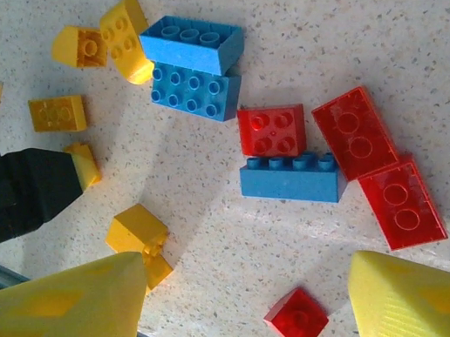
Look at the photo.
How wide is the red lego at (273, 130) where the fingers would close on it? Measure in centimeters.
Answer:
4.4 cm wide.
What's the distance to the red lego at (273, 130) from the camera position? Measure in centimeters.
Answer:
About 22.2 cm from the camera.
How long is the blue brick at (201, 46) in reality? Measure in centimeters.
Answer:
I'd put the blue brick at (201, 46) at 7.1 cm.
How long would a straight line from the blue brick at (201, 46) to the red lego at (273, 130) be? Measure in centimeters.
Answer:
Just about 6.9 cm.
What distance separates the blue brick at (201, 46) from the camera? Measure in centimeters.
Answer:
Around 21.2 cm.
